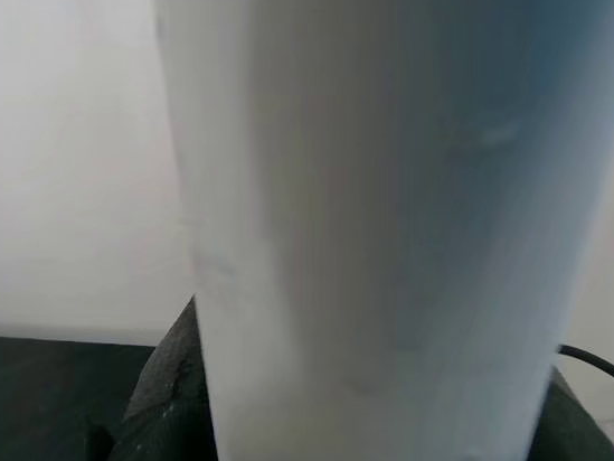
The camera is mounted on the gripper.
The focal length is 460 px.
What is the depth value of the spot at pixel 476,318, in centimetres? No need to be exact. 6
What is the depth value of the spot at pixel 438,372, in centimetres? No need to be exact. 6
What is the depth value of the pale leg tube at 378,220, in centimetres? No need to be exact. 6
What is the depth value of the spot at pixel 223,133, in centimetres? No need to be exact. 6
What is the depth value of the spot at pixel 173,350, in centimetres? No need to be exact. 8
